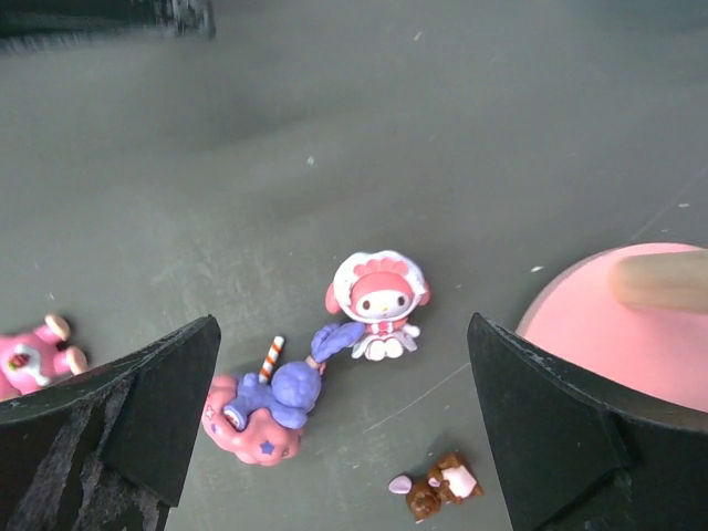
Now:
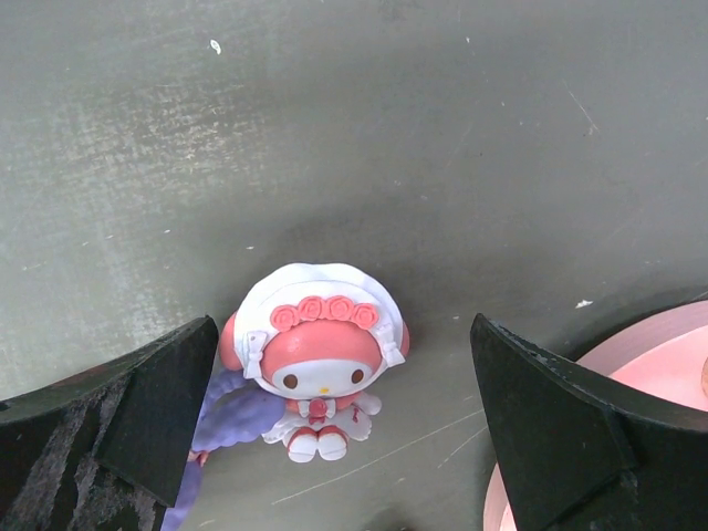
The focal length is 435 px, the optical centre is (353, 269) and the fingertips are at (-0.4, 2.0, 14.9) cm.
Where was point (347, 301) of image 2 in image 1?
[390, 260]
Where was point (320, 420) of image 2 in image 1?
[385, 333]
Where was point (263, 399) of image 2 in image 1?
[352, 324]
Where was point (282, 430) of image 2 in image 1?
[364, 344]
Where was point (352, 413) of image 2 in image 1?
[403, 333]
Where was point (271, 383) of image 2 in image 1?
[356, 312]
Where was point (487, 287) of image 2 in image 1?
[473, 264]
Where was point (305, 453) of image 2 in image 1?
[379, 354]
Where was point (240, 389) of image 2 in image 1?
[337, 328]
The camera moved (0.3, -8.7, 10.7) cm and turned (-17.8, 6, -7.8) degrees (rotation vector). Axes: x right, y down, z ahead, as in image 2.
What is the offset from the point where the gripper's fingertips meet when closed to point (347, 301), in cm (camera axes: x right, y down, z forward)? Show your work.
Same point in image 1: (390, 260)
Lens distortion: small
Without the rotation = (390, 260) rotated by (17.8, -6, 7.8) degrees = (355, 122)
Disparity in y = 122 − 301 = -179 px
Pixels from centre = 122 − 269 = -147 px
Depth = (focal length × move down − pixels from centre × move ahead) ÷ disparity = (435 × (-8.7) − (-147) × 10.7) ÷ (-179) = (-3784.5 − (-1572.9)) ÷ (-179) = -2211.6 ÷ (-179) = 12.4 cm
Right of the camera = (x − centre x) × depth ÷ focal length = (347 − 353) × 12.4 ÷ 435 = -0.2 cm
Down from the camera = (y − centre y) × depth ÷ focal length = (301 − 269) × 12.4 ÷ 435 = 0.9 cm
From the fingertips = (right, down, depth) − fingertips = (-0.2, 0.9, 12.4) − (-0.4, 2.0, 14.9) = (0.2, -1.1, -2.5) cm
If I closed now, would that point be between the fingertips? no
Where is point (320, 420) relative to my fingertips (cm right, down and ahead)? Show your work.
Same point in image 1: (385, 333)
Lens distortion: small
Without the rotation = (385, 333) rotated by (17.8, -6, 7.8) degrees = (339, 198)
Disparity in y = 198 − 420 = -222 px
Pixels from centre = 198 − 269 = -71 px
Depth = (focal length × move down − pixels from centre × move ahead) ÷ disparity = (435 × (-8.7) − (-71) × 10.7) ÷ (-222) = (-3784.5 − (-759.7)) ÷ (-222) = -3024.8 ÷ (-222) = 13.6 cm
Right of the camera = (x − centre x) × depth ÷ focal length = (320 − 353) × 13.6 ÷ 435 = -1.0 cm
Down from the camera = (y − centre y) × depth ÷ focal length = (420 − 269) × 13.6 ÷ 435 = 4.7 cm
From the fingertips = (right, down, depth) − fingertips = (-1.0, 4.7, 13.6) − (-0.4, 2.0, 14.9) = (-0.6, 2.7, -1.3) cm
If I closed now, would that point be between the fingertips? maybe
